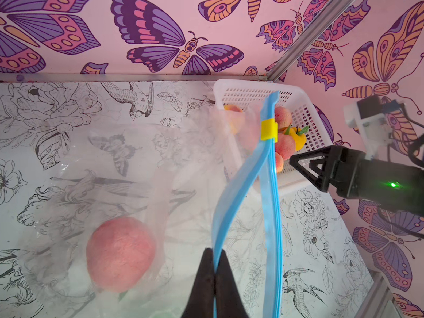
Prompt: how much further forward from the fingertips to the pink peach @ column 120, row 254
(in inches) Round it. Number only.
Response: 4

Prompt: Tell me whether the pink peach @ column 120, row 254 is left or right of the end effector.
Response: left

